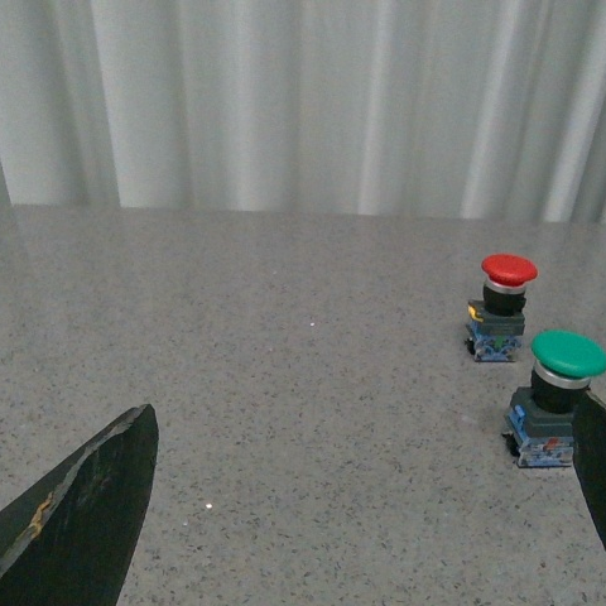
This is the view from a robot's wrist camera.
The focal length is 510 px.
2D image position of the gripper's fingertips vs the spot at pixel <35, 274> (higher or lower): lower
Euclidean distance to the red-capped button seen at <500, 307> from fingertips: 29.4cm
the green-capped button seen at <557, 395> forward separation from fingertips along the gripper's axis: 13.1cm
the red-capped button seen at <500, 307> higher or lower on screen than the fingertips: higher
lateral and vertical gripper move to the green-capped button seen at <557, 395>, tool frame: right: 12.3cm and down: 10.4cm
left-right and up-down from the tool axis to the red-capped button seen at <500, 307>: right: 13.0cm and down: 11.1cm
